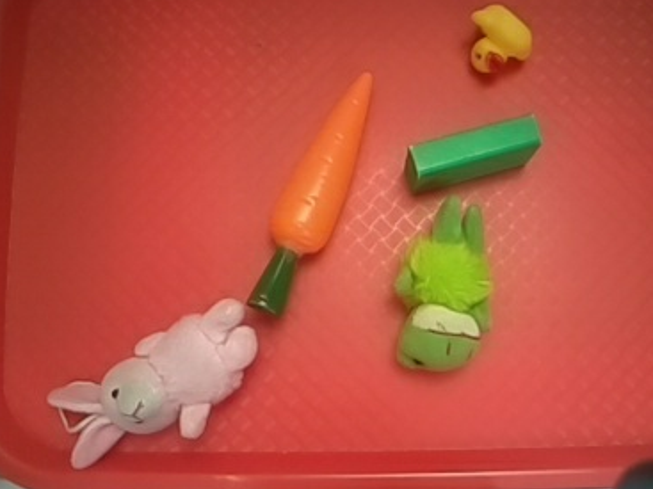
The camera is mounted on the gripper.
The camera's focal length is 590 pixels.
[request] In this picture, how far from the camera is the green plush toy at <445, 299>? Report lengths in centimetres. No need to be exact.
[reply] Its depth is about 28 centimetres.
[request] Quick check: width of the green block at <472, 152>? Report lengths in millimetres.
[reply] The green block at <472, 152>: about 25 millimetres.
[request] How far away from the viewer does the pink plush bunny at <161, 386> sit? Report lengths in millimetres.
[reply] It's about 267 millimetres away.
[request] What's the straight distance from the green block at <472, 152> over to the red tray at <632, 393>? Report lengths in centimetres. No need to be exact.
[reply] Around 15 centimetres, point to point.
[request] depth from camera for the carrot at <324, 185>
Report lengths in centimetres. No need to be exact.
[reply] About 28 centimetres.
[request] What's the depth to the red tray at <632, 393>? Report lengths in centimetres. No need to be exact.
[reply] Somewhere near 30 centimetres.
